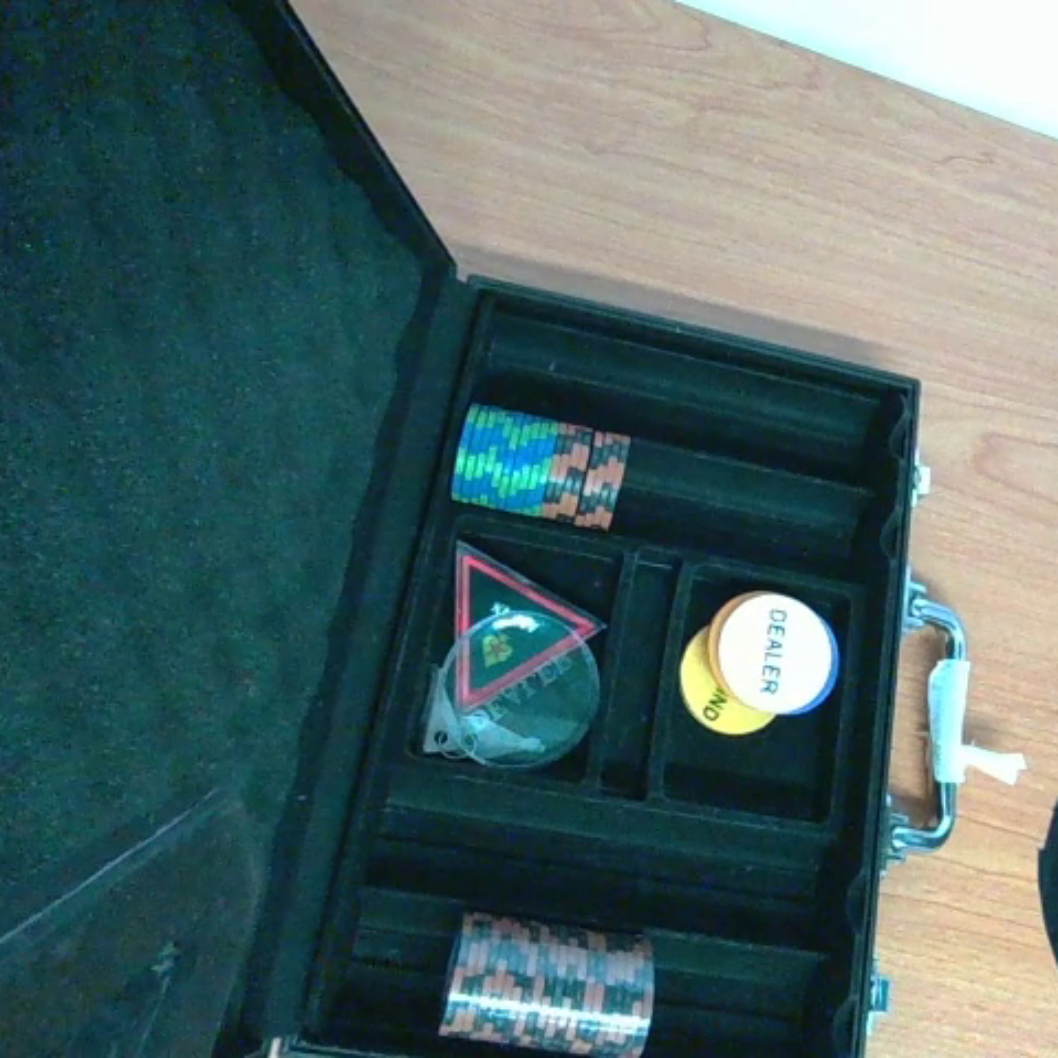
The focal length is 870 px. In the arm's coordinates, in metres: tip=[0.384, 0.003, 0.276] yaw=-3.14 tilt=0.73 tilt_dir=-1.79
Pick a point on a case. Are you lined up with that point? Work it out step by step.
Case: at (735, 849)
Spot straight below the gripper: (528, 796)
Gap right in the picture ~ 0.084 m
Gap up in the picture ~ -0.021 m
Picture right, in the arm's axes = (cos(yaw), sin(yaw)) = (cos(-3.14), sin(-3.14)) = (-1.000, -0.002)
Picture up, in the arm's axes = (-sin(yaw), cos(yaw)) = (0.002, -1.000)
Move = gap right * picture right + gap up * picture up = 0.084 * (-1.000, -0.002) + (-0.021) * (0.002, -1.000) = (-0.084, 0.021) m
Goal = tip + move = (0.384, 0.003) + (-0.084, 0.021) = (0.300, 0.024) m
Length of the move = sqrt((-0.084)**2 + 0.021**2) = 0.087 m
Lined up (within 0.02 m)? 0.087 >= 0.02, so no
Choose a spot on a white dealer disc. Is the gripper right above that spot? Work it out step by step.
White dealer disc: at (774, 660)
Spot straight below the gripper: (528, 796)
Gap right in the picture ~ 0.097 m
Gap up in the picture ~ 0.052 m
Picture right, in the arm's axes = (cos(yaw), sin(yaw)) = (cos(-3.14), sin(-3.14)) = (-1.000, -0.002)
Picture up, in the arm's axes = (-sin(yaw), cos(yaw)) = (0.002, -1.000)
Move = gap right * picture right + gap up * picture up = 0.097 * (-1.000, -0.002) + 0.052 * (0.002, -1.000) = (-0.097, -0.052) m
Goal = tip + move = (0.384, 0.003) + (-0.097, -0.052) = (0.287, -0.049) m
Length of the move = sqrt((-0.097)**2 + (-0.052)**2) = 0.110 m
Lined up (within 0.02 m)? 0.110 >= 0.02, so no
